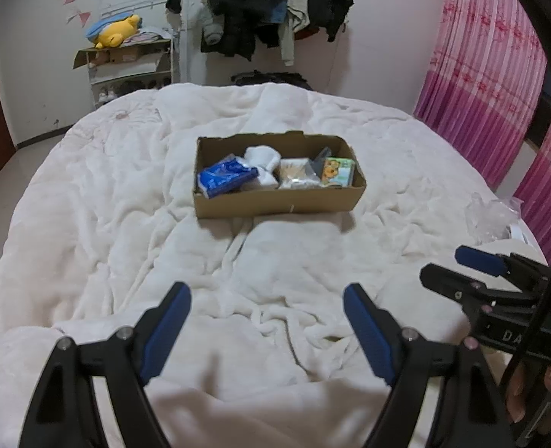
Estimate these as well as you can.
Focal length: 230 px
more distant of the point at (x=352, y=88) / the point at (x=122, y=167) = The point at (x=352, y=88)
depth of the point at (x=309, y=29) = 1.39 meters
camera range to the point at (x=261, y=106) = 0.65 meters
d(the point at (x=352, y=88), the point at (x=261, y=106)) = 2.03 meters
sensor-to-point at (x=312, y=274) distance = 0.31 meters
